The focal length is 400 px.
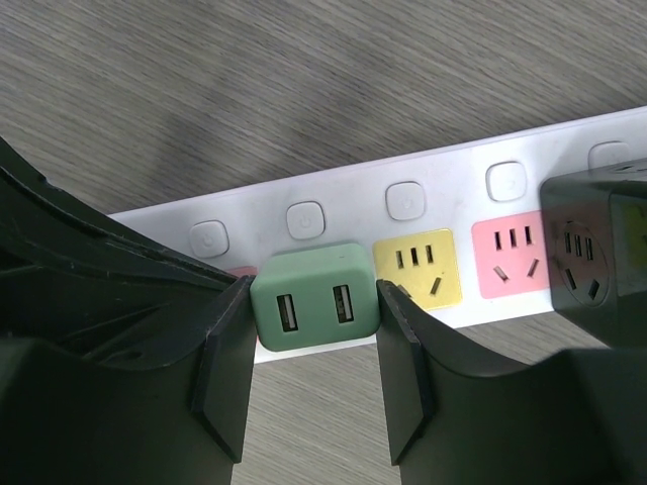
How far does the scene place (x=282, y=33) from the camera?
183 millimetres

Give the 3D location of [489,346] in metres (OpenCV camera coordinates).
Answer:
(0.085, 0.054, 0.203)

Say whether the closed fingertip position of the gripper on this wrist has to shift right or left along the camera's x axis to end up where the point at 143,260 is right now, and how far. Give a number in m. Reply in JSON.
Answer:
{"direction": "left", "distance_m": 0.054}

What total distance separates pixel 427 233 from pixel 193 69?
133mm

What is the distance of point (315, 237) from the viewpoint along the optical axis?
0.166m

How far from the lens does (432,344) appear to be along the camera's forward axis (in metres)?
0.084

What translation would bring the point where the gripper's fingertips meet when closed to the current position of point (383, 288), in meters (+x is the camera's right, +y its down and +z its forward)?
(0.022, -0.003, -0.019)

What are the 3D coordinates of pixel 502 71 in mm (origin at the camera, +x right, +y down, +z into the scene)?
(83, -79, 182)

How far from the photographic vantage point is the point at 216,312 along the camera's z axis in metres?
0.105

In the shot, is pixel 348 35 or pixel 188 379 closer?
pixel 188 379

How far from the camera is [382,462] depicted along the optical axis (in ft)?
0.706

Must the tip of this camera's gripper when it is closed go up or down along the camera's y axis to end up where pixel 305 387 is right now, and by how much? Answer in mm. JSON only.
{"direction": "down", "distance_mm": 59}

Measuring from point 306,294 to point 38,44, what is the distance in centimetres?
18.3

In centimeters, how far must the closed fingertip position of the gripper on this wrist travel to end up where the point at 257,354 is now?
5.2

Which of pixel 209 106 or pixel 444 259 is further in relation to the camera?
pixel 209 106

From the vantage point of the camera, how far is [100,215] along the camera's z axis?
126mm

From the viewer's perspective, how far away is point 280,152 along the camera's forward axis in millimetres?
191

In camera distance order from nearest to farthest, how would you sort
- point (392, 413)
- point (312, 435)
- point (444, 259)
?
point (392, 413) < point (444, 259) < point (312, 435)

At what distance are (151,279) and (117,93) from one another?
116mm

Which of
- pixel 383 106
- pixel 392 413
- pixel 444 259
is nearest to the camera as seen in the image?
pixel 392 413

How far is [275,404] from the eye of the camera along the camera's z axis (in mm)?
212

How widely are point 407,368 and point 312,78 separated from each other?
0.478 ft

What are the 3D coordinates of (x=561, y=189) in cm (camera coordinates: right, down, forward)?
(8.7, -1.9, 14.4)

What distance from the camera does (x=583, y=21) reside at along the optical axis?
17.8 cm

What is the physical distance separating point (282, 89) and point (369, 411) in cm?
17.1

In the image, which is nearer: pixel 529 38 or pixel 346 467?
pixel 529 38

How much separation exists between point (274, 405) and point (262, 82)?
166 mm
